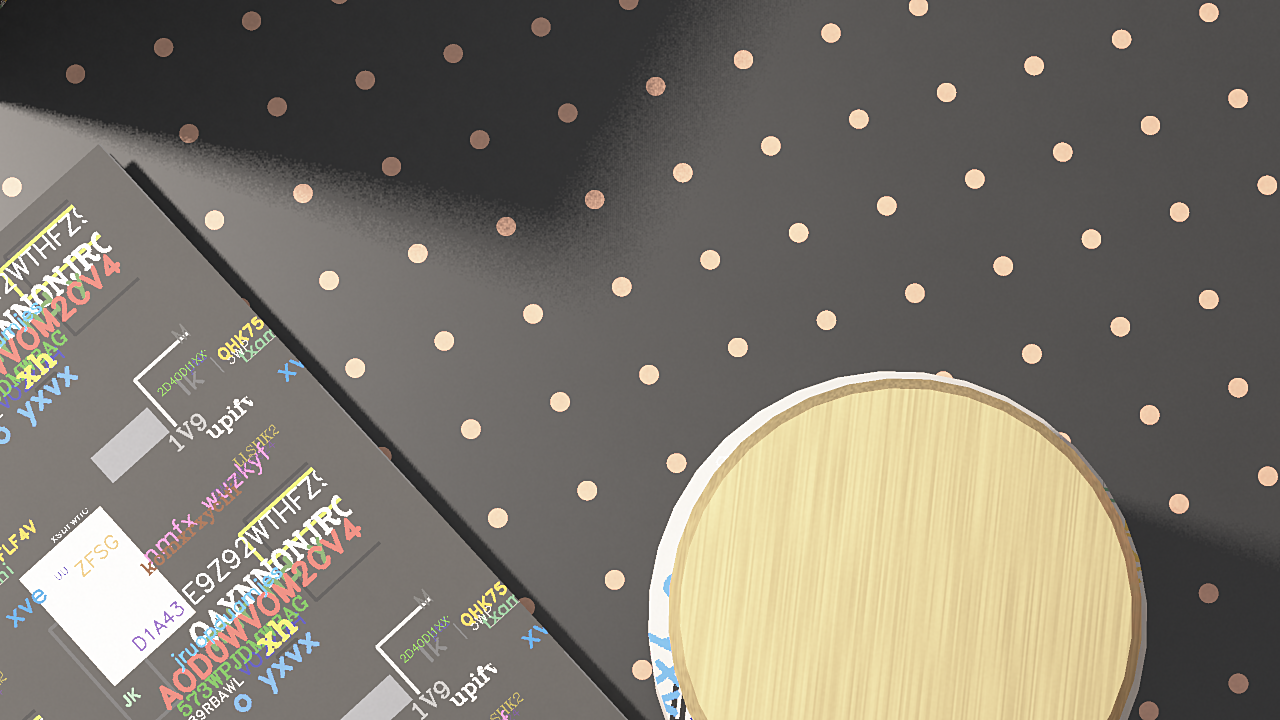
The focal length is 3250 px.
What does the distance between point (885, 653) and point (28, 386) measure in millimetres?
212

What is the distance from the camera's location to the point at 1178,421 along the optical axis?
68.3cm

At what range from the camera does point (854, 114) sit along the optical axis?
692mm

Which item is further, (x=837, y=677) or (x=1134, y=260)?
(x=1134, y=260)

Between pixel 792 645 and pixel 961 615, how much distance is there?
0.029 metres

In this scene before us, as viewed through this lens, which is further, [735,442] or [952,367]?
[952,367]

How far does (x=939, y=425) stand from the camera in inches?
22.03

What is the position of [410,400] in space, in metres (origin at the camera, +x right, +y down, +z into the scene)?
(-0.048, 0.009, 0.684)

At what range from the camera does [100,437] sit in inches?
26.49

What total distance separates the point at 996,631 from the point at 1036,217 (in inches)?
6.13

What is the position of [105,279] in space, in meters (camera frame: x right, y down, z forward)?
(-0.111, -0.017, 0.677)

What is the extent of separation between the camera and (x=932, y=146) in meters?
0.691

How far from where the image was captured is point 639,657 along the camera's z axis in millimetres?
677

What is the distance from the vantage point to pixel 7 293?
26.65 inches

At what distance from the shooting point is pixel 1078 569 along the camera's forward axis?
556mm

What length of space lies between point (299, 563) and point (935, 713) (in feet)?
0.552

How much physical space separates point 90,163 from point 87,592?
90mm

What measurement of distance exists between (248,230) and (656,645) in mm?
164

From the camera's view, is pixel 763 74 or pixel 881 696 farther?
pixel 763 74

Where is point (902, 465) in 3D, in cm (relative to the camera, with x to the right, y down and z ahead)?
(4.5, 1.8, 55.9)

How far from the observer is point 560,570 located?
67.9 centimetres
